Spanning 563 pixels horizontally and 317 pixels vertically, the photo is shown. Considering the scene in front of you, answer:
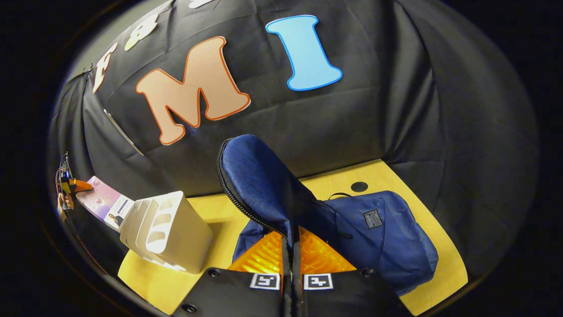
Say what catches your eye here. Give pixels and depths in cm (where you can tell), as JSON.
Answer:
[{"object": "table", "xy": [207, 211], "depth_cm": 59.2}, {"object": "pink book", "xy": [104, 201]}, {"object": "white bookshelf", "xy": [171, 232], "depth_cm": 30.5}, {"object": "blue schoolbag", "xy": [382, 237]}]

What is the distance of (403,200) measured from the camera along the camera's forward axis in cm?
28.2

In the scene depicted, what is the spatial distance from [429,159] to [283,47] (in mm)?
678

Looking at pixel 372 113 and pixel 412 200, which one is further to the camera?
pixel 372 113

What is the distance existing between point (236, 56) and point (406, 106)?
0.55m

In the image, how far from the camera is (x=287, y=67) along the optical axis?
0.39 meters

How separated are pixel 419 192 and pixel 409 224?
0.40 m

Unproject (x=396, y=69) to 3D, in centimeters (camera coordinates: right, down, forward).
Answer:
(34.2, -31.1, 34.1)

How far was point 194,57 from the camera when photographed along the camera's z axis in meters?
0.36

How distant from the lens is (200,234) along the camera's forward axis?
410 mm

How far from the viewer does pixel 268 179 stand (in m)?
0.14

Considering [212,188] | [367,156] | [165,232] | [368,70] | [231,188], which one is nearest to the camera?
[231,188]

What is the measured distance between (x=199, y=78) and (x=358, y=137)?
54.4 cm

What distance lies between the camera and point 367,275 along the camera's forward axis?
2.23 inches

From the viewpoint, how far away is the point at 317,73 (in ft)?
1.27

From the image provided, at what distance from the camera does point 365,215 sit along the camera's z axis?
29.9cm

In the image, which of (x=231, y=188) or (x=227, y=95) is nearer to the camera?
(x=231, y=188)

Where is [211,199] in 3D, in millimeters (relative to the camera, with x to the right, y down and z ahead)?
(-307, 200, 659)
